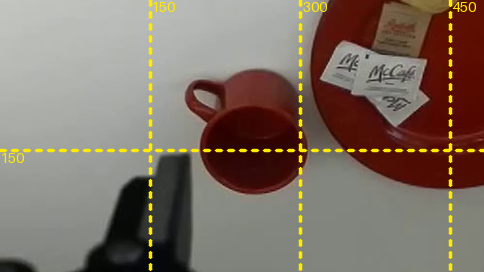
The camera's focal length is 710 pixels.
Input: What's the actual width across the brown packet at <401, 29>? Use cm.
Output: 4.3 cm
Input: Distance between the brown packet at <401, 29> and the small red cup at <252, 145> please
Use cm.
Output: 17.7 cm
